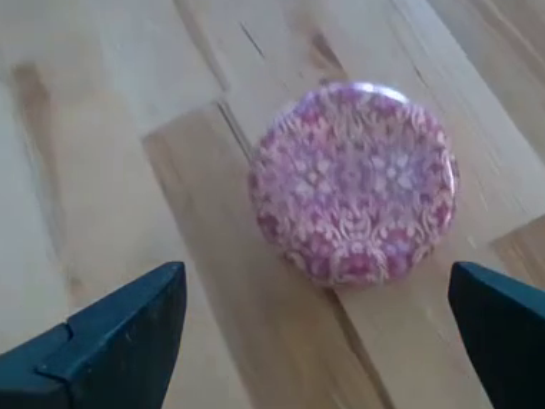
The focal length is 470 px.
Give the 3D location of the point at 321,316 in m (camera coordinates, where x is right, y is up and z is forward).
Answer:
(0.018, -0.041, 0.170)

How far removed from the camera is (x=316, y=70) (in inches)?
7.52

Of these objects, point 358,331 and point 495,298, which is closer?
point 495,298

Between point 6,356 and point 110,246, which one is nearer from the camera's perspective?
point 6,356

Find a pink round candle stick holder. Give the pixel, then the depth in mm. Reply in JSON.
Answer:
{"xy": [354, 182], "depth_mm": 136}

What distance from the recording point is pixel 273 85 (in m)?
0.19

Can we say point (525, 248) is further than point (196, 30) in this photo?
No

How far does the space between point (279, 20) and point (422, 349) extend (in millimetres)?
145

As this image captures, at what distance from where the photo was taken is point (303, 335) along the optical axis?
17.0 cm

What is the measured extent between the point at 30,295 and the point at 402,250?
0.15 m

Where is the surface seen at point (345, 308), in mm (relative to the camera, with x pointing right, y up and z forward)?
(27, -38, 170)

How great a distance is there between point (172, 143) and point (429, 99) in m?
0.11

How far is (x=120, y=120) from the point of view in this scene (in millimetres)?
202

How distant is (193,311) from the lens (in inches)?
7.05

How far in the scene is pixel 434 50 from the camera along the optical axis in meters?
0.18

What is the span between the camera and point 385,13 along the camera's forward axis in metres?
0.19

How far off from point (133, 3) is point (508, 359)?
208 millimetres

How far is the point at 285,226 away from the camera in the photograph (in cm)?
13.4
